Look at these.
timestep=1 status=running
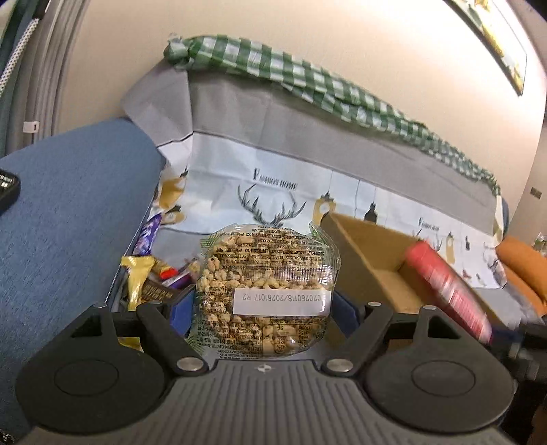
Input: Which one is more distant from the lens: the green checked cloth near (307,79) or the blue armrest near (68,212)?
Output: green checked cloth
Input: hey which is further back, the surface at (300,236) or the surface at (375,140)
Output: surface at (375,140)
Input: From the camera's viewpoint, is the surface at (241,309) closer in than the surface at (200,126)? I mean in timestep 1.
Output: yep
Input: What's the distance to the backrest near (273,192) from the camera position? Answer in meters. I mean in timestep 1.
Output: 0.642
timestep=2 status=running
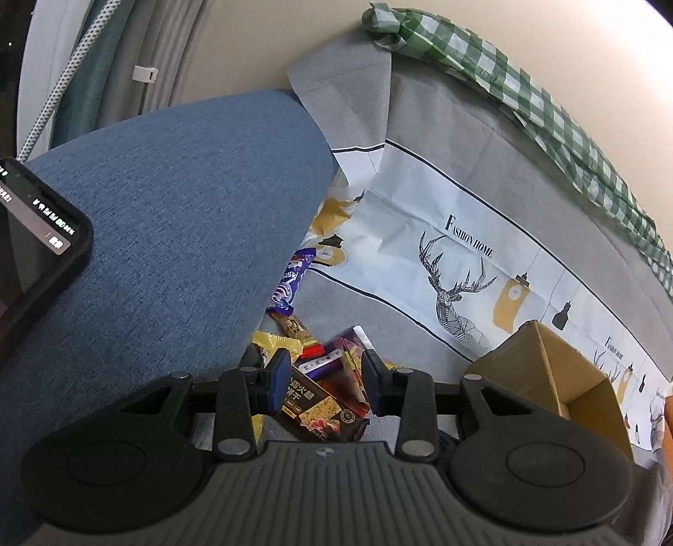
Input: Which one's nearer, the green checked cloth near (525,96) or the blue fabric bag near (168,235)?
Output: blue fabric bag
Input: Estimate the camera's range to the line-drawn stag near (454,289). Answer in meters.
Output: 0.546
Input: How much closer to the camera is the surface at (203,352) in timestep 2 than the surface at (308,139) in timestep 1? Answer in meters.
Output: 0.506
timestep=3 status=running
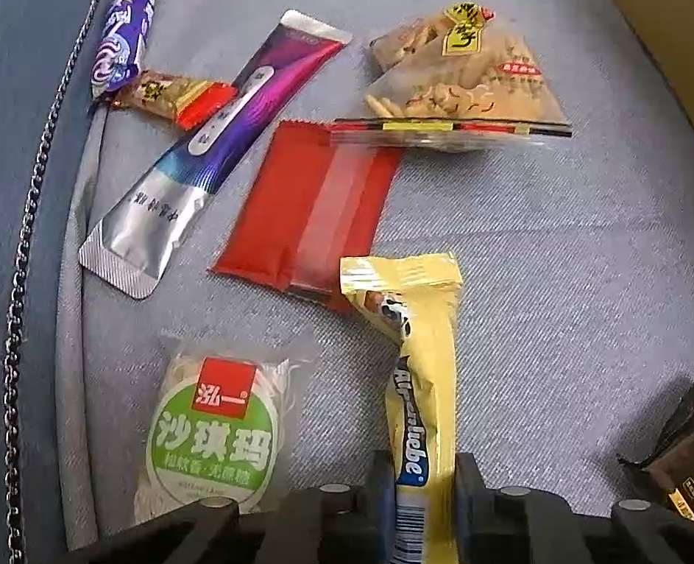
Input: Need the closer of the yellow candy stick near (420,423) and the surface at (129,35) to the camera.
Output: yellow candy stick near (420,423)
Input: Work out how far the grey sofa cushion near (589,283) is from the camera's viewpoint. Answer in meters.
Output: 0.191
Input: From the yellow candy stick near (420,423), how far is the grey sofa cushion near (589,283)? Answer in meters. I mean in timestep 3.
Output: 0.098
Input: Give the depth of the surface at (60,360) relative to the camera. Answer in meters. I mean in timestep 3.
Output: 0.181
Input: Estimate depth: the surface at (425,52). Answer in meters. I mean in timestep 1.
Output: 0.717
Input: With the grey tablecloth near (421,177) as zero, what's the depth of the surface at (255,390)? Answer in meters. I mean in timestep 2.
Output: -0.380
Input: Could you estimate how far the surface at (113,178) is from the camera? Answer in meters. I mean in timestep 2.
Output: 0.121
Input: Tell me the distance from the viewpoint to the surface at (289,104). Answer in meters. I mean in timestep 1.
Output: 0.595
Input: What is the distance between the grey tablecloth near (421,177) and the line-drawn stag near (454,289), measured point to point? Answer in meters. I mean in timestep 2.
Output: 0.215
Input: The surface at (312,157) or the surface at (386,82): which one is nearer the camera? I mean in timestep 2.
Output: surface at (312,157)
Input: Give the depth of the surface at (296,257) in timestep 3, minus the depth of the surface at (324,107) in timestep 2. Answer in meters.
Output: -0.212
